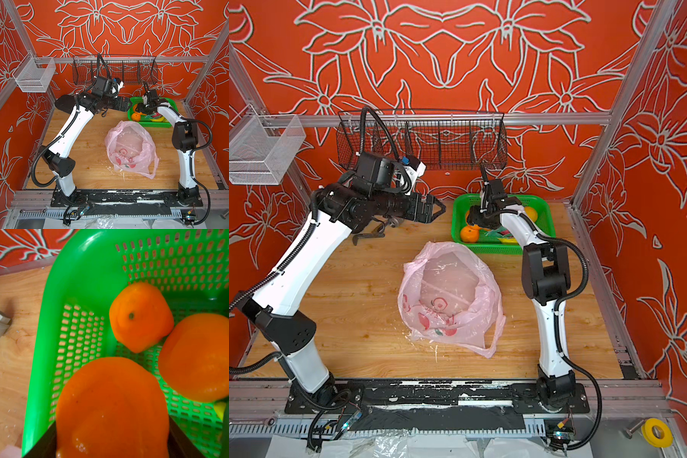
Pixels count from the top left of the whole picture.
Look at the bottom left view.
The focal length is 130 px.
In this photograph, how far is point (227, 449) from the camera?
9.8 centimetres

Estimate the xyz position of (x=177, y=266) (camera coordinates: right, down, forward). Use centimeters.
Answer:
(6.2, -7.1, 12.4)

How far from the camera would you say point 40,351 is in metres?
0.123

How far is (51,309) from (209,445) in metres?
0.218

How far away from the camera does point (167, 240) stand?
0.345 feet

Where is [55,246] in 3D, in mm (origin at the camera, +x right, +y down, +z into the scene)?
(-123, -188, 260)

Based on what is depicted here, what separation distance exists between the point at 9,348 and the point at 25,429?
0.782 ft

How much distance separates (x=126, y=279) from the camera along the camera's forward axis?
151 mm

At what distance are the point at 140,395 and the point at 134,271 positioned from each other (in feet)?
0.407

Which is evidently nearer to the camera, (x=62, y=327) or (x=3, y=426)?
(x=62, y=327)

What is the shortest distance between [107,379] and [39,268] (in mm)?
308

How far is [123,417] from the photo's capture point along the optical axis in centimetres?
6.2

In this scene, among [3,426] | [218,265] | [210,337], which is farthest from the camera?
[3,426]

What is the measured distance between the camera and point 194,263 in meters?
0.118

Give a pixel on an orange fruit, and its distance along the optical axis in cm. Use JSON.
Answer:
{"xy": [113, 403], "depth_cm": 6.5}

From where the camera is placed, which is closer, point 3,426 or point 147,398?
point 147,398

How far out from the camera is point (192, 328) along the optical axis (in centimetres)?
10.5

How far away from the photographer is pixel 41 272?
0.269 metres
